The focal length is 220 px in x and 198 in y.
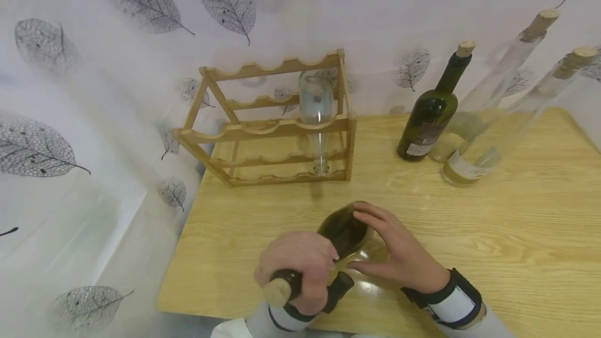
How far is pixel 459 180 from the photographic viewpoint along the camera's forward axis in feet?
1.596

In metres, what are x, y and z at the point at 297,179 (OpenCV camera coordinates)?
(-0.009, 0.031, 0.567)

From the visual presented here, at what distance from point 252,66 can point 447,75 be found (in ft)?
1.275

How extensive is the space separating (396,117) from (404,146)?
160mm

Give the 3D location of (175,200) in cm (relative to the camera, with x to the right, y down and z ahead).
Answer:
(-32.0, 8.8, 56.5)

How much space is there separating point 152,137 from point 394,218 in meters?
0.526

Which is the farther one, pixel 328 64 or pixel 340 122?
pixel 328 64

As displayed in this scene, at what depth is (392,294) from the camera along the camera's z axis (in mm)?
427

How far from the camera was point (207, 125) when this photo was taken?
27.52 inches

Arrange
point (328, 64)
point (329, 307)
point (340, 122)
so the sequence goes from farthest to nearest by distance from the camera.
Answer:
point (328, 64)
point (340, 122)
point (329, 307)

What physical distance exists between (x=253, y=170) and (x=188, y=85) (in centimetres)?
30.6

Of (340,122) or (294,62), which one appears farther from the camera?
(294,62)

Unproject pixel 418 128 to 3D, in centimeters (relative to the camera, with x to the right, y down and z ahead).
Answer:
(25.2, -9.5, 47.8)

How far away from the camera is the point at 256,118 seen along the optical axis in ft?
3.052

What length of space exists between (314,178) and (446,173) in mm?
307

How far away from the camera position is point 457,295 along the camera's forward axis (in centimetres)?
30.3

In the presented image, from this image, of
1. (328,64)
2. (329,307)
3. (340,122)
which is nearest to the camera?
(329,307)

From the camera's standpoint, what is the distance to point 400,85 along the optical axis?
22.54 inches

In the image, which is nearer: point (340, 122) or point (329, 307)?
point (329, 307)

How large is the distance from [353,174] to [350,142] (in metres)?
0.177

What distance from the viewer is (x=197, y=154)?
473 millimetres

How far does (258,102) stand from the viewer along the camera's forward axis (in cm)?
60.0

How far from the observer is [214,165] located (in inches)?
19.68
